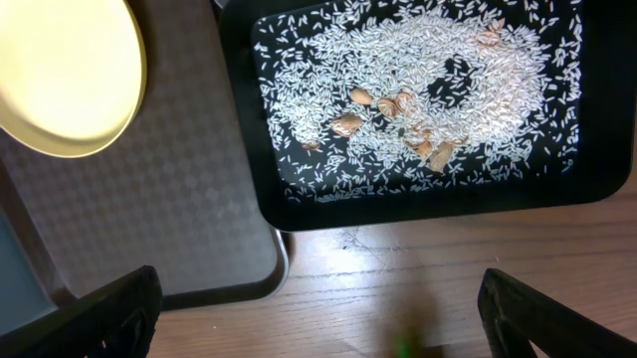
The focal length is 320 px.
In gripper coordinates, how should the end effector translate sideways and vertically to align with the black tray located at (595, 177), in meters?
right by 0.218 meters, then down by 0.033 meters
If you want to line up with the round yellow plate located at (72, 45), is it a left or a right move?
left
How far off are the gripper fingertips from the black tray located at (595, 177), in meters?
0.270 meters
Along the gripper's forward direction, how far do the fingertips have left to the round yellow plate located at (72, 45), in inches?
9.7 inches
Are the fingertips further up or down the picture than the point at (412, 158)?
down
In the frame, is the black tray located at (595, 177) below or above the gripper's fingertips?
above
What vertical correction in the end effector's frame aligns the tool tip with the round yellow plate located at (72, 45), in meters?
up by 0.060 meters
